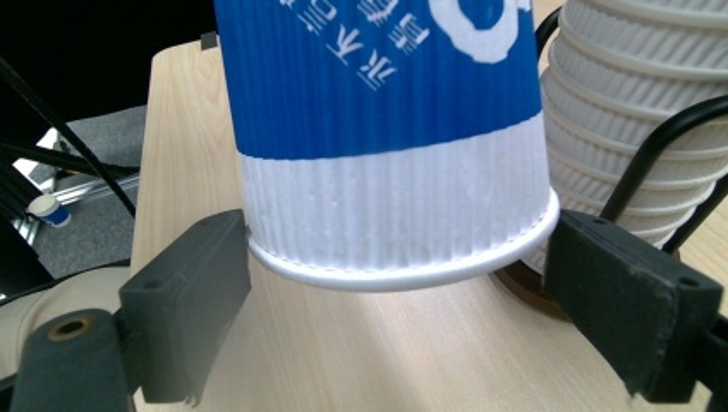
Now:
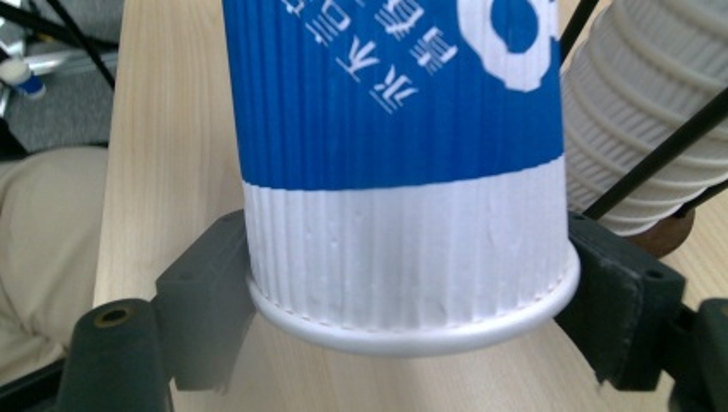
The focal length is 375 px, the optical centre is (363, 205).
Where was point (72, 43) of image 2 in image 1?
[94, 174]
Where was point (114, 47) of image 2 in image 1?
[134, 170]
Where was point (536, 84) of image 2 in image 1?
moved
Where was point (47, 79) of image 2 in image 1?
[72, 208]
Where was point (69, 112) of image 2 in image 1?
[91, 235]
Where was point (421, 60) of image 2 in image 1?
moved
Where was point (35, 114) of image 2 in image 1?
[60, 241]
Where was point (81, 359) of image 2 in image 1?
on the gripper
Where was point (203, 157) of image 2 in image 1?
hidden
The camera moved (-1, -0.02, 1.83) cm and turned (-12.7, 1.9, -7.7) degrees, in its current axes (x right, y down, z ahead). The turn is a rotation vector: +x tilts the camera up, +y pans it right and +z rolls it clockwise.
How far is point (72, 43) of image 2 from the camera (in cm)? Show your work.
In image 1: (94, 174)
Lens distortion: small
Without the rotation = (94, 174) rotated by (12.7, -1.9, 7.7) degrees = (72, 45)
Shift in y = 45 − 43 = 2 px, too small to triangulate
Depth by eye ≈ 119.8 cm
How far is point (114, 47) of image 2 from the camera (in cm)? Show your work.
In image 1: (134, 170)
Lens distortion: small
Without the rotation = (134, 170) rotated by (12.7, -1.9, 7.7) degrees = (116, 47)
Shift in x = 116 − 114 = 2 px, too small to triangulate
Depth by eye ≈ 120.2 cm
